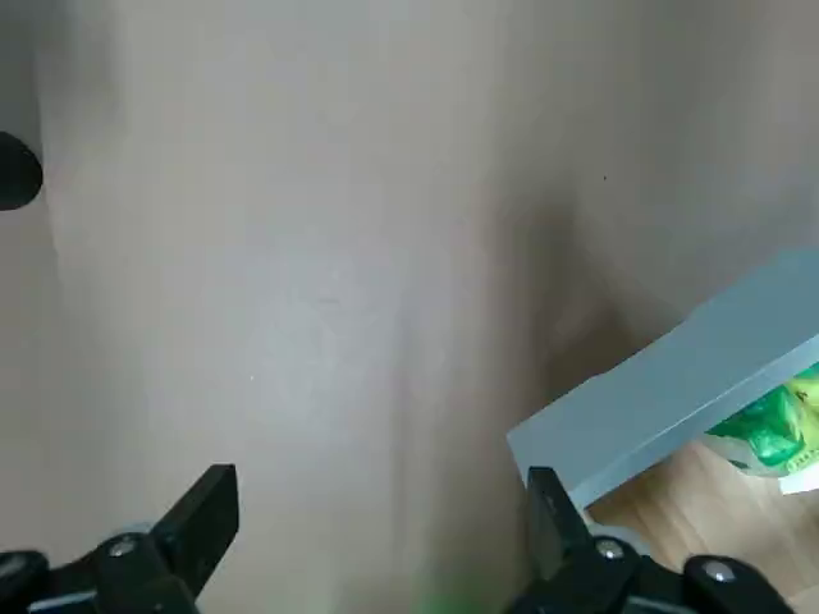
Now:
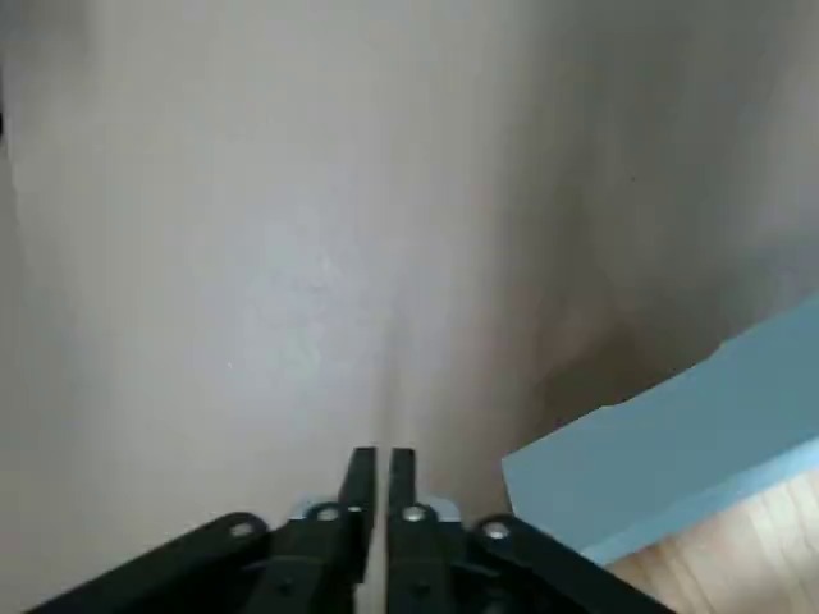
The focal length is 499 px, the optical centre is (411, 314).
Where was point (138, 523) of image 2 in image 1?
hidden
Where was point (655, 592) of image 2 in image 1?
[665, 552]
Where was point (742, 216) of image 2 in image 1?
[704, 204]
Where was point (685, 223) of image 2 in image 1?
[653, 214]
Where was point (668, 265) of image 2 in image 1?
[643, 253]
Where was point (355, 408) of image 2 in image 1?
[369, 410]
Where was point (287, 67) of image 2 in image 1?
[290, 107]
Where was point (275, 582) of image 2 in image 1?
on the gripper
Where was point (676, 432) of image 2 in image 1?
[654, 384]
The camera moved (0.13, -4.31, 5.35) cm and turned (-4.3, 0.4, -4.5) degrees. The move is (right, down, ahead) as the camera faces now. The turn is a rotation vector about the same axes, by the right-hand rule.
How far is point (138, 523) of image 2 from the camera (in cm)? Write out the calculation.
In image 1: hidden, so can't triangulate
Depth by eye ~ 65.3 cm
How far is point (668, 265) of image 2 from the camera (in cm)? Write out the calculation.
In image 1: (643, 253)
Lens distortion: small
Without the rotation = (643, 253) rotated by (4.3, -0.4, 4.5) degrees = (647, 233)
Parallax in y = 233 - 265 = -32 px
Pixels from centre = 233 - 314 = -81 px
Depth = (focal length * move down - pixels from centre * move ahead) / parallax = (499 * (-4.31) - (-81) * 5.35) / (-32) = (-2150.69 - (-433.35)) / (-32) = -1717.34 / (-32) = 53.7 cm
